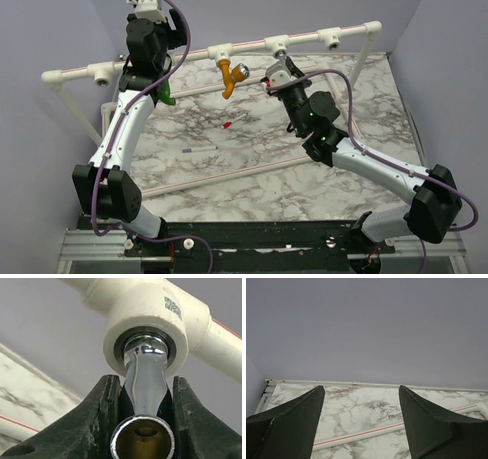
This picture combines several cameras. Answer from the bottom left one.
what is distance of the white tee joint at (158, 317) to the camera
Use centimeters. Answer in a sentence.
The range from the camera to the white tee joint at (158, 317) is 13.7 centimetres.
I'd like the distance from the camera to the grey metal faucet at (144, 368). Use centimeters. Answer in a sentence.
Along the camera's viewing axis, the grey metal faucet at (144, 368) is 13.1 centimetres out.
Is pixel (165, 364) located more distant from the camera compared to pixel (18, 409)?
nope
What is the direct line distance between the white tee joint at (158, 317) and the grey metal faucet at (144, 368)? Use centimeters. Answer in a sentence.
The actual distance between the white tee joint at (158, 317) and the grey metal faucet at (144, 368) is close to 2.2 centimetres.
Quick one: depth of pixel (69, 342)? Use centimeters. Answer in a sentence.
From the lens, pixel (69, 342) is about 62.0 centimetres away.
I'm wondering how far pixel (46, 404) is from pixel (232, 389). Use centimeters. Answer in a sentence.
The estimated distance from pixel (46, 404) to pixel (232, 389) is 32.4 centimetres.
How much distance lies between pixel (15, 355) and pixel (165, 364), point to point? Use centimeters. Answer in a sentence.
The distance of pixel (15, 355) from pixel (165, 364) is about 55.7 centimetres.
Estimate how far pixel (64, 344) lies from pixel (69, 342) in the physical scene. Use centimeters. Answer in a sentence.
The distance of pixel (69, 342) from pixel (64, 344) is about 1.0 centimetres.
